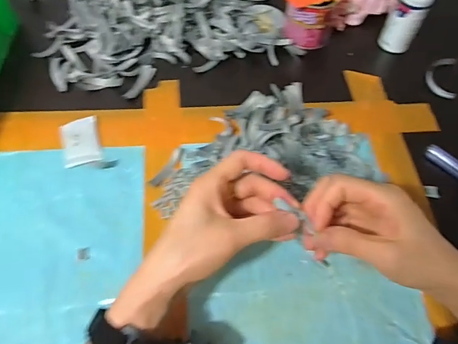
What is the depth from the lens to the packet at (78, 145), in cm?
45.0
